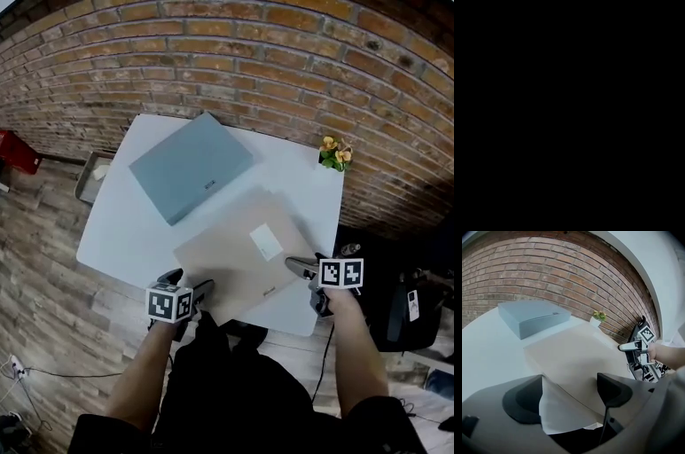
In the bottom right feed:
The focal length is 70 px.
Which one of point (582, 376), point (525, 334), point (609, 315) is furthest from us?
point (609, 315)

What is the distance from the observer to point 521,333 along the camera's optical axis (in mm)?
156

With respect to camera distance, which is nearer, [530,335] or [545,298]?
[530,335]

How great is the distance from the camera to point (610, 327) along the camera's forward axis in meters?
0.687

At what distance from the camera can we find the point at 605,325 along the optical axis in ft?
2.165

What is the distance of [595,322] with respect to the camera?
504 mm

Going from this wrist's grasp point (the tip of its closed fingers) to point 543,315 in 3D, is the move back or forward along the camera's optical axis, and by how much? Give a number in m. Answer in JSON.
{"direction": "forward", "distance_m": 0.094}

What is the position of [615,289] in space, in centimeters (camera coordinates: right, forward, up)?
(36.0, 42.0, 45.3)

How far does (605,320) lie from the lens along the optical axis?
616mm

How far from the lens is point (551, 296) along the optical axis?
0.403 metres

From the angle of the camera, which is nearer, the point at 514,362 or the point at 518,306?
the point at 514,362

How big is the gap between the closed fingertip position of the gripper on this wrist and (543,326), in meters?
0.198

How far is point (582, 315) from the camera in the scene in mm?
552

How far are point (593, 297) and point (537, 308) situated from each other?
1.428 feet

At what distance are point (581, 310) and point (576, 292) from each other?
146mm

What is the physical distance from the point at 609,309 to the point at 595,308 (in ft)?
0.503

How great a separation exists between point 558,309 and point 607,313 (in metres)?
0.484

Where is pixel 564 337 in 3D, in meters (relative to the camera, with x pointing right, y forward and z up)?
(-0.019, 0.129, 0.009)

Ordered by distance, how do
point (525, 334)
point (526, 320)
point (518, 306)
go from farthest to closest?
point (518, 306)
point (525, 334)
point (526, 320)

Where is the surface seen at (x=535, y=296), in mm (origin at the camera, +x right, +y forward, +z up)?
(-276, 375, 341)

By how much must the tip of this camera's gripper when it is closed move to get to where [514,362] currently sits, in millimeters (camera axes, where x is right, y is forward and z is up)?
(-136, 6, 9)

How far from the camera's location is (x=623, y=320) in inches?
25.58

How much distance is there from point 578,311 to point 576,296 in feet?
0.404

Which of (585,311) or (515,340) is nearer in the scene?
(515,340)

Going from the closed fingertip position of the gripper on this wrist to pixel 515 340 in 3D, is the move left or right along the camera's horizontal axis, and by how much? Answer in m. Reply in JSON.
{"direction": "left", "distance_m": 0.173}

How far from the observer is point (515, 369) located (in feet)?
0.353

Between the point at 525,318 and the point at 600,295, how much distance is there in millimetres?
557
